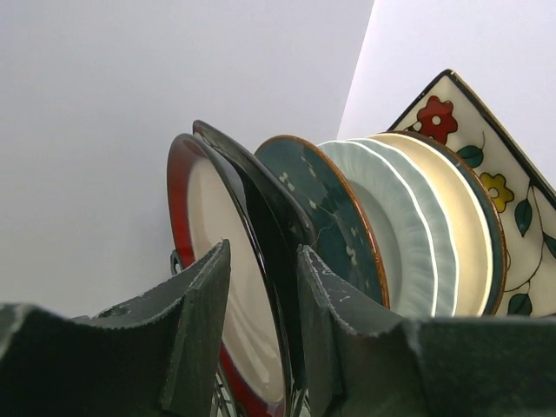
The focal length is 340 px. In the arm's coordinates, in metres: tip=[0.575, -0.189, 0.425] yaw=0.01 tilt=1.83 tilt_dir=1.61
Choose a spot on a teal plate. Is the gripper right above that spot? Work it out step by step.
Teal plate: at (346, 245)
Spot straight below the gripper: (263, 251)
Gap right in the picture: about 0.056 m
Gap up in the picture: about 0.059 m
Picture right, in the arm's axes = (cos(yaw), sin(yaw)) = (cos(0.01), sin(0.01)) = (1.000, 0.010)
Picture up, in the arm's axes = (-sin(yaw), cos(yaw)) = (-0.010, 1.000)
Move = gap right * picture right + gap up * picture up = 0.056 * (1.000, 0.010) + 0.059 * (-0.010, 1.000) = (0.055, 0.060) m
New position = tip + move = (0.575, -0.189) + (0.055, 0.060) = (0.630, -0.129) m
Length of the move = sqrt(0.055^2 + 0.060^2) = 0.081 m
Lined up (within 0.02 m)? 0.081 >= 0.02, so no
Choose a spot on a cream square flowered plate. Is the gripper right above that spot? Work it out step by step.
Cream square flowered plate: at (448, 113)
Spot straight below the gripper: (263, 251)
Gap right in the picture: about 0.155 m
Gap up in the picture: about 0.183 m
Picture right, in the arm's axes = (cos(yaw), sin(yaw)) = (cos(0.01), sin(0.01)) = (1.000, 0.010)
Picture up, in the arm's axes = (-sin(yaw), cos(yaw)) = (-0.010, 1.000)
Move = gap right * picture right + gap up * picture up = 0.155 * (1.000, 0.010) + 0.183 * (-0.010, 1.000) = (0.153, 0.185) m
New position = tip + move = (0.575, -0.189) + (0.153, 0.185) = (0.728, -0.004) m
Length of the move = sqrt(0.153^2 + 0.185^2) = 0.240 m
Lined up (within 0.02 m)? 0.240 >= 0.02, so no
